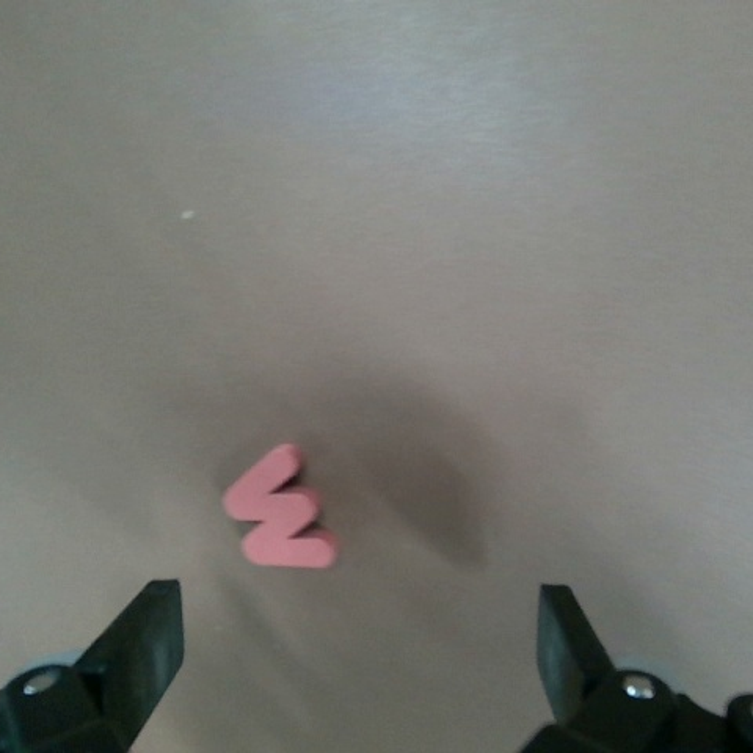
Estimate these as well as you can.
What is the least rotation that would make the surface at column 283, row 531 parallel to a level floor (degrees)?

2

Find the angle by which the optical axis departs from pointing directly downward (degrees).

10

